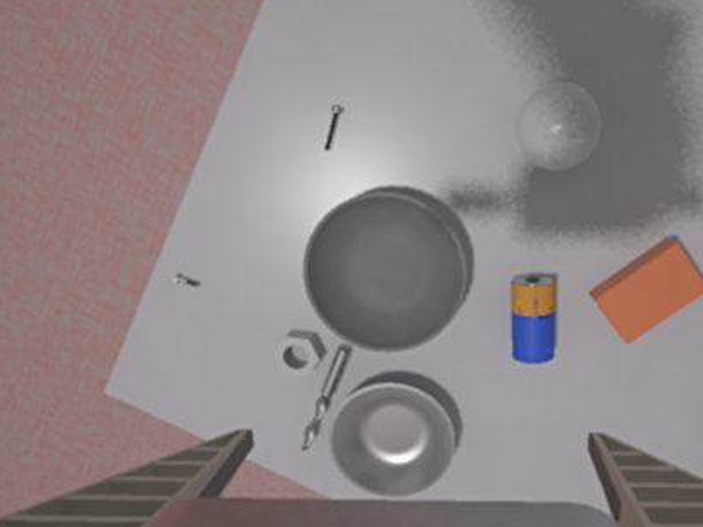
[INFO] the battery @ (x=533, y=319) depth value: 40 centimetres
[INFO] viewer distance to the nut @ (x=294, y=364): 47 centimetres
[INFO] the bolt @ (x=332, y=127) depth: 43 centimetres
